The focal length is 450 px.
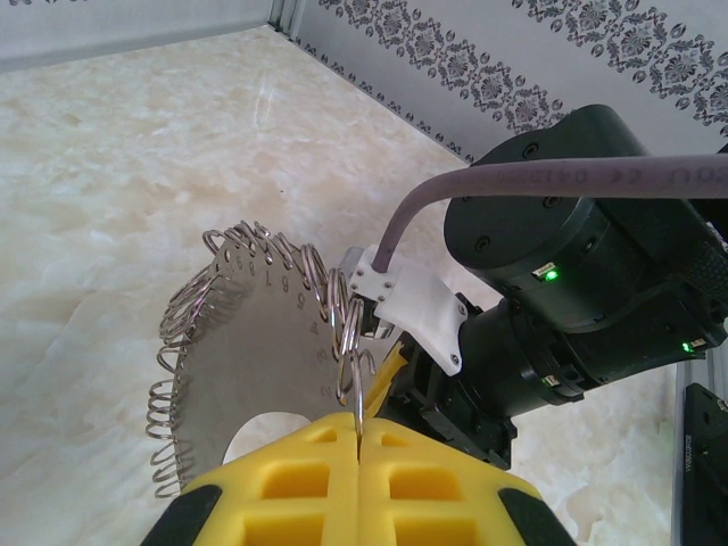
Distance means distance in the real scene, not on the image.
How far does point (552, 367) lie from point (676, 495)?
30.1 cm

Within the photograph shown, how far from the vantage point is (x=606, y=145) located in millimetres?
137

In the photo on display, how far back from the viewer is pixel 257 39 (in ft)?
2.098

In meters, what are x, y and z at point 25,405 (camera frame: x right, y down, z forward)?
(-0.189, 0.074, 0.253)

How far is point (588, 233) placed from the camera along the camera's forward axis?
0.459 ft

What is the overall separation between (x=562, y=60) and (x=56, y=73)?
591mm

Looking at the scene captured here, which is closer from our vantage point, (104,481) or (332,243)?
(104,481)

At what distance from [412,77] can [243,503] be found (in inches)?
28.74

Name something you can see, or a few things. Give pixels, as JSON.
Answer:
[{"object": "keyring", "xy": [256, 341]}]

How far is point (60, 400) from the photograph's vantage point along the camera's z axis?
261 mm

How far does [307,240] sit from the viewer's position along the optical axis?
1.366ft

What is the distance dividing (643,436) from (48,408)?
474mm

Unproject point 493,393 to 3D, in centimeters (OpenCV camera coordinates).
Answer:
(6.6, 5.6, 21.4)

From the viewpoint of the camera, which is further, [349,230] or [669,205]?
[349,230]

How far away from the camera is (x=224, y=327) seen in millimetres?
174

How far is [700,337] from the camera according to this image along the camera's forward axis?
0.158 metres

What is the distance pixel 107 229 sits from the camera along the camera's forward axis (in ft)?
1.138

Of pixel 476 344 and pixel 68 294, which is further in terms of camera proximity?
pixel 68 294
